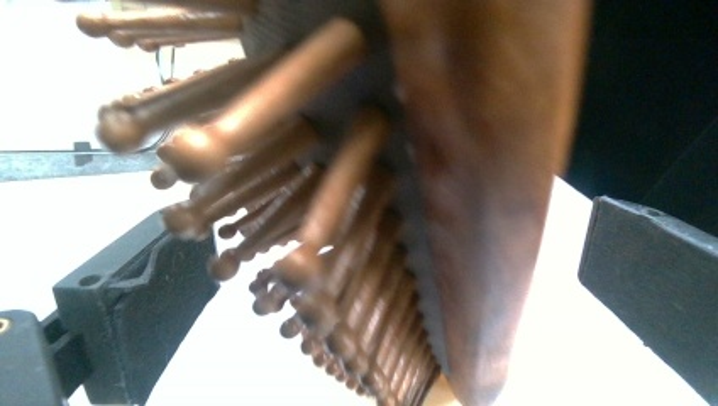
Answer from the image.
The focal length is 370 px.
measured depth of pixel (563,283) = 31.7 cm
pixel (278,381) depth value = 19.1 cm
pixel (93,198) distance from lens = 26.9 cm
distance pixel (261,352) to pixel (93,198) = 17.9 cm
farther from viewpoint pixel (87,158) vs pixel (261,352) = pixel (87,158)
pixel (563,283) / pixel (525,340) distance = 8.9 cm
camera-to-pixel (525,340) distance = 25.7 cm
